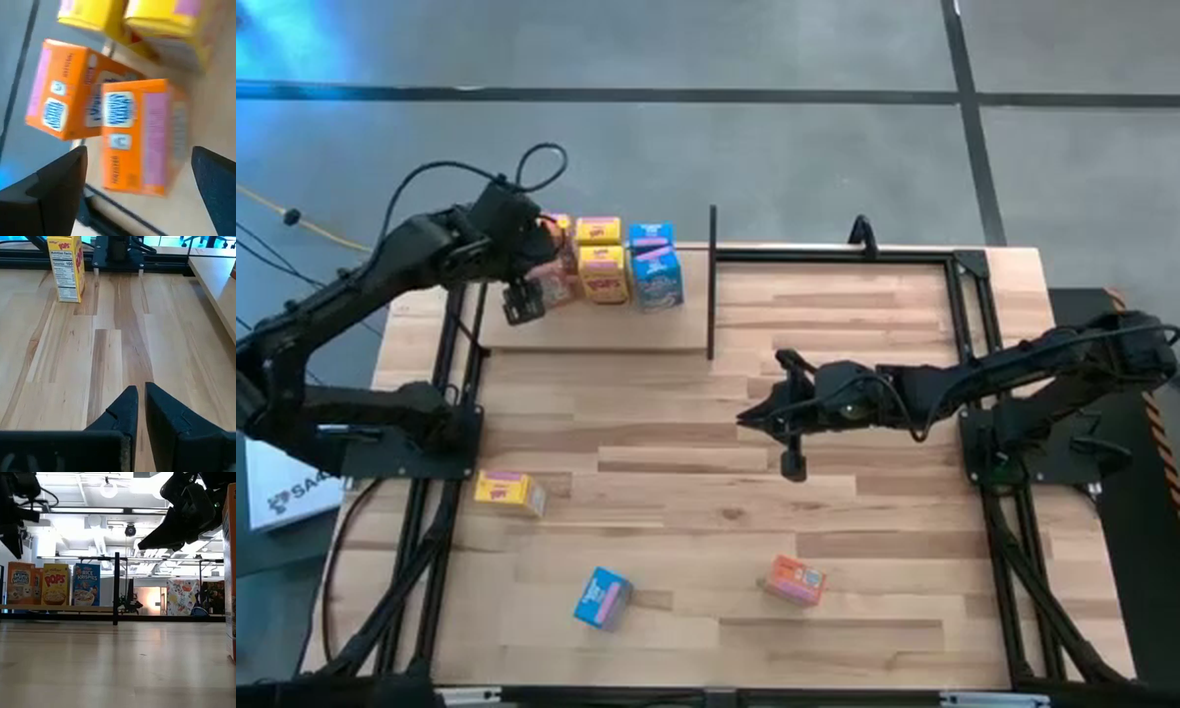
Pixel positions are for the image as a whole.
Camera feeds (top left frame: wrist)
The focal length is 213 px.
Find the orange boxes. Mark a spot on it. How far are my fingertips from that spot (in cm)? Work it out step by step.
Where the fingertips would meet: pixel (143, 157), depth ≈ 11.0 cm
Orange boxes: pixel (135, 141), depth ≈ 11.8 cm
Ahead = object depth - fingertip depth = 11.8 - 11.0 = 0.8 cm
Right of the fingertips ≈ -0.4 cm
Down from the fingertips ≈ -0.7 cm
Straight-line distance = sqrt(ahead^2 + right^2 + down^2) = sqrt(0.8^2 + (-0.4)^2 + (-0.7)^2) = 1.1 cm
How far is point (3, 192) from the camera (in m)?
0.060
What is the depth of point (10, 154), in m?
1.711
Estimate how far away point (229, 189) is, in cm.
7.6
